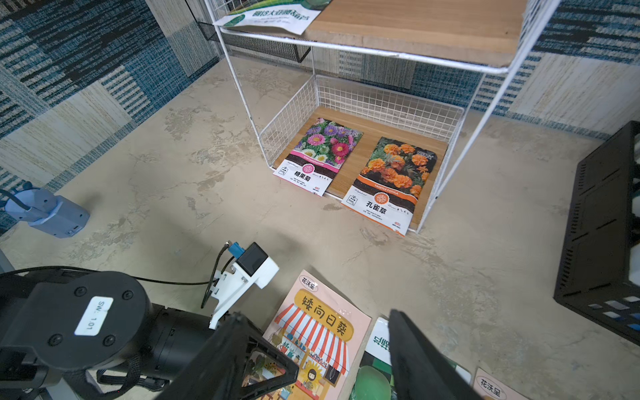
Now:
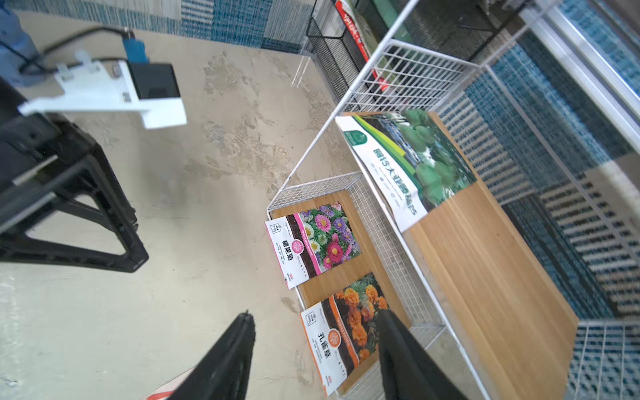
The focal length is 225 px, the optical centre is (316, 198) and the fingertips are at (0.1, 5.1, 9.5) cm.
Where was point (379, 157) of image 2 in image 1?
[259, 14]
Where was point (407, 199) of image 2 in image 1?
[294, 15]
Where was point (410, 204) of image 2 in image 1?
[299, 16]
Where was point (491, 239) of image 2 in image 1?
out of view
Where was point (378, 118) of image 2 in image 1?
[250, 0]
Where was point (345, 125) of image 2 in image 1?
[223, 22]
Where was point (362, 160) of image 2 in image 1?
[247, 24]
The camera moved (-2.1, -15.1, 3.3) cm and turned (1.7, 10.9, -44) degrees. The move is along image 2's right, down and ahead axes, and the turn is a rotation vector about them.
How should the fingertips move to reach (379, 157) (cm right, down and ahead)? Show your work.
Same point in image 1: (259, 14)
Lens distortion: small
Without the rotation = (259, 14) rotated by (-1.7, -10.9, 44) degrees = (361, 20)
Parallax in y = 20 - 157 = -137 px
Pixels from centre = 20 - 198 = -178 px
Depth = (focal length · move down - pixels from centre · move ahead) / parallax = (225 · (-15.1) - (-178) · 3.3) / (-137) = (-3397.5 - (-587.4)) / (-137) = -2810.1 / (-137) = 20.5 cm
Right of the camera ≈ 5.7 cm
Down from the camera ≈ -3.4 cm
Offset = (right, down, depth) - fingertips = (5.7, -3.4, 20.5) - (0.1, 5.1, 9.5) = (5.6, -8.5, 11.0) cm
If I closed now, would that point be between the fingertips? no
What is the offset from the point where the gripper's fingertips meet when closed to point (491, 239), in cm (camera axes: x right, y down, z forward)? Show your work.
Same point in image 1: out of view, so can't triangulate
Estimated depth ≈ 24.8 cm
Right of the camera ≈ 19.4 cm
Down from the camera ≈ 4.2 cm
Offset = (right, down, depth) - fingertips = (19.4, 4.2, 24.8) - (0.1, 5.1, 9.5) = (19.3, -0.9, 15.3) cm
If I closed now, would that point be between the fingertips? no
